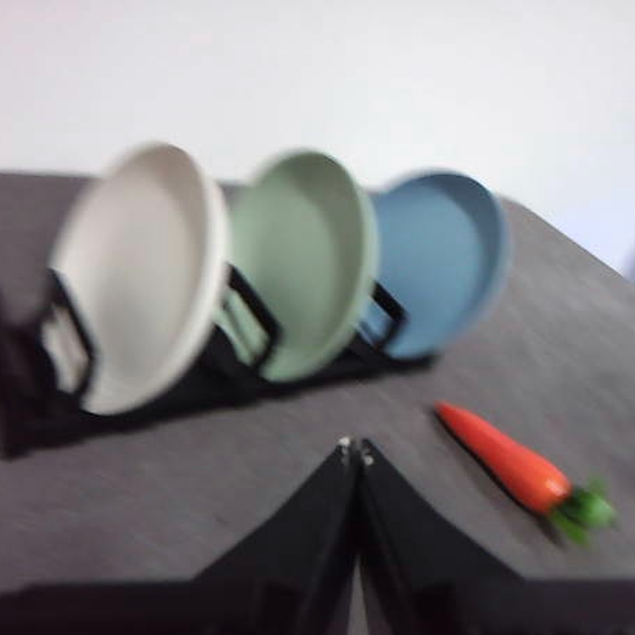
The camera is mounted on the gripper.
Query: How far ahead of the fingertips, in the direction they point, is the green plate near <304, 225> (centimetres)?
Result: 43.6
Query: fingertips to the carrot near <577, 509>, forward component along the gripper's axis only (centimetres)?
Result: 30.7
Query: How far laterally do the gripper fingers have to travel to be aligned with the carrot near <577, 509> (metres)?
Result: 0.176 right
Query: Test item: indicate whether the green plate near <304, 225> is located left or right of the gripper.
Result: left
